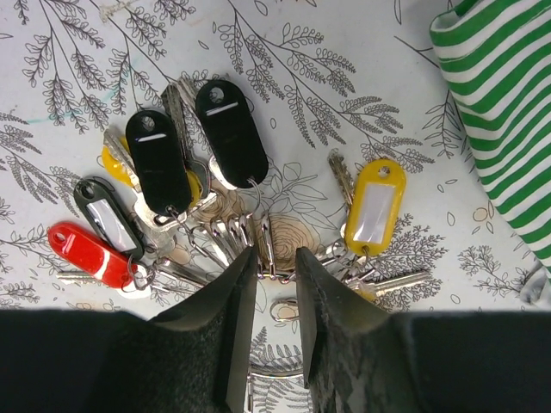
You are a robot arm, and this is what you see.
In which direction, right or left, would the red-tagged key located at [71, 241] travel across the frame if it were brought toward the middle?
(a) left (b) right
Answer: b
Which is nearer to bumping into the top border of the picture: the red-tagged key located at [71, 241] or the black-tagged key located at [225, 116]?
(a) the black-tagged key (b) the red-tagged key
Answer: a
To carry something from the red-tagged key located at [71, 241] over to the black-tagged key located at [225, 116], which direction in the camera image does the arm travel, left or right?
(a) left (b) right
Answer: b
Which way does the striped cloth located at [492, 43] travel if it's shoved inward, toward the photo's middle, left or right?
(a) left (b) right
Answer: a
